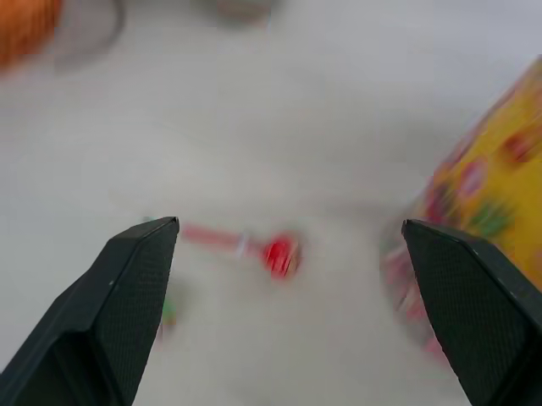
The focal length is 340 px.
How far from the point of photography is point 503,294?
62 millimetres

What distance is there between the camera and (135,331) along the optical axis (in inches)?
2.72

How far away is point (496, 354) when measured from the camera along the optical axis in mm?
63

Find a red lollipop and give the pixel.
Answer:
[278,255]

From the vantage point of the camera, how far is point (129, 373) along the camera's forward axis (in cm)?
6.7

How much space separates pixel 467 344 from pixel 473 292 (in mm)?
12

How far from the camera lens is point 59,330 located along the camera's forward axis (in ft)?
0.181

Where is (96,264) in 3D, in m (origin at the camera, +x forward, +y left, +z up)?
(0.067, 0.034, -0.012)

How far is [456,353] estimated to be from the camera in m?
0.075

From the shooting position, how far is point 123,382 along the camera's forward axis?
0.214 feet

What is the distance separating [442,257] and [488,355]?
0.078 feet

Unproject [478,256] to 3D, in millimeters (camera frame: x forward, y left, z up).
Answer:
(70, -45, -11)

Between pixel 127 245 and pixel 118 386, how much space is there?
0.027 meters

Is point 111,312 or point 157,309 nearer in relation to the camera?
point 111,312

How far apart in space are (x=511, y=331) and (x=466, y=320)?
1.2cm

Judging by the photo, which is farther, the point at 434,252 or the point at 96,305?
the point at 434,252

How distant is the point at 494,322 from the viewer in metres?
0.064
